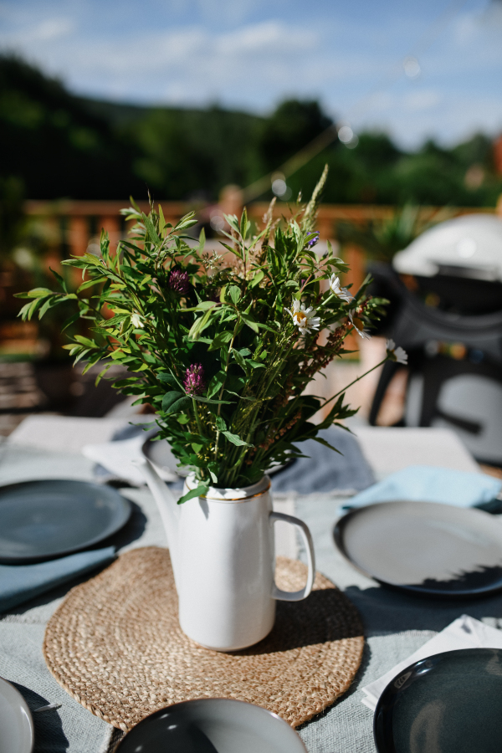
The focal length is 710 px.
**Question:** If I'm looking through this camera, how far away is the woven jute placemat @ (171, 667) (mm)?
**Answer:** Estimated at 791 millimetres.

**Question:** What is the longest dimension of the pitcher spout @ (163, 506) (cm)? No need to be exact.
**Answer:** Probably 15 centimetres.

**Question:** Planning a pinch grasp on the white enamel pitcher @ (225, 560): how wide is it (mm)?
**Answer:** Around 197 millimetres across.

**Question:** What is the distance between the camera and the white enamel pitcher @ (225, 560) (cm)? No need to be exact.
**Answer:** Roughly 77 centimetres.

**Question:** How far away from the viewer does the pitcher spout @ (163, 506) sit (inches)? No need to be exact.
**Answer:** Its depth is about 33 inches.

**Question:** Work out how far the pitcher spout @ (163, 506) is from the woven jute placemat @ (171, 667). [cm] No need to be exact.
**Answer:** That's roughly 18 centimetres.

